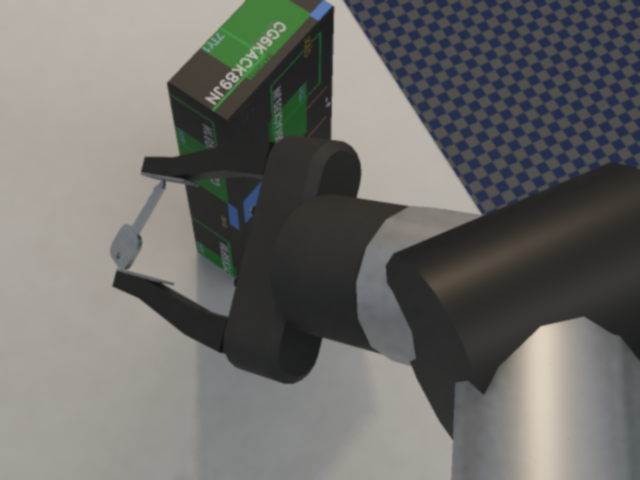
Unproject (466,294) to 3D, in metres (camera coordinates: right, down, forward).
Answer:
(0.050, 0.019, 0.440)

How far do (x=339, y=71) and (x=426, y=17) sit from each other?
34.34 inches

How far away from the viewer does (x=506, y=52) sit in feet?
5.637

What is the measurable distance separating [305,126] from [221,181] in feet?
0.222

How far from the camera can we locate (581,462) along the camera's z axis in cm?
40.3

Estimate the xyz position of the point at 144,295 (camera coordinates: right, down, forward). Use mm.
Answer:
(-90, 29, 658)

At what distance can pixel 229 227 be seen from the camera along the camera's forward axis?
2.504 ft

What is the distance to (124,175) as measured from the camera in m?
0.862

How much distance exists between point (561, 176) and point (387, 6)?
0.343 metres

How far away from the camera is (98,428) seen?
2.564 ft

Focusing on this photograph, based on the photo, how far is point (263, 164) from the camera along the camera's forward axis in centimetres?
60.7

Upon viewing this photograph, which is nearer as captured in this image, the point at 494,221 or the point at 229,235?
the point at 494,221

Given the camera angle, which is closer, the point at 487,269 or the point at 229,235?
the point at 487,269

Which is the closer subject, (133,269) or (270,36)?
(270,36)

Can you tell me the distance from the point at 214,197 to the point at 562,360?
13.76 inches

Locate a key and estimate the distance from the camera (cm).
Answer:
[130,234], 68.6 cm

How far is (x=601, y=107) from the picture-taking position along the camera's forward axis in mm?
1679

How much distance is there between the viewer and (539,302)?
1.440ft
